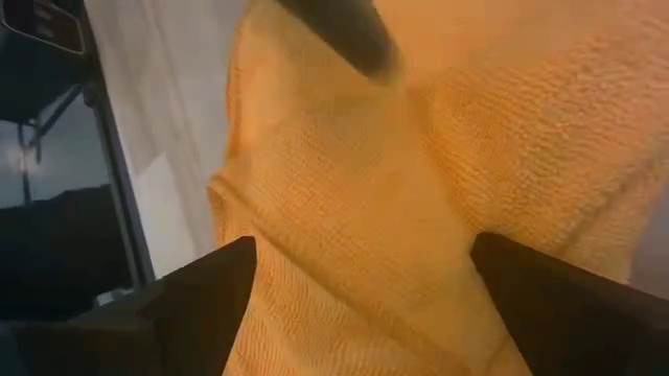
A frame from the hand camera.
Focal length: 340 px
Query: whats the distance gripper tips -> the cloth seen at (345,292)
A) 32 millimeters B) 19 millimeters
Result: B
